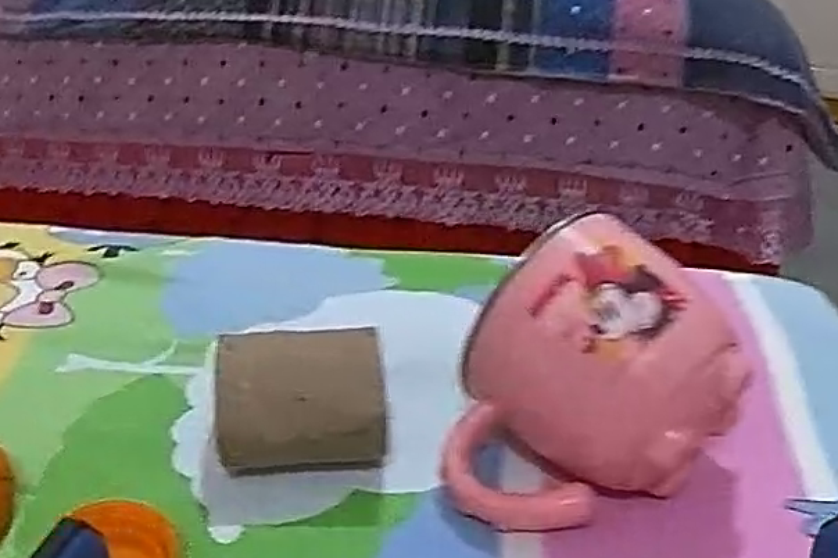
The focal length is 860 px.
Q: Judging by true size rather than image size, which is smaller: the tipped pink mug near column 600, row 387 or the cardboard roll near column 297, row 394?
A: The cardboard roll.
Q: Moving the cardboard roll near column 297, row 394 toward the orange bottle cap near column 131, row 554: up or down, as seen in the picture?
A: Down.
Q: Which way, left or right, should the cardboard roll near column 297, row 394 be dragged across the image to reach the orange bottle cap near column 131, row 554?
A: Left.
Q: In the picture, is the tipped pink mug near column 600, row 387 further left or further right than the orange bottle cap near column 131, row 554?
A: Right.
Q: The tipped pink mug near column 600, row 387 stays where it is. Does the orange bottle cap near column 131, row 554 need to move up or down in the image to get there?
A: Up.
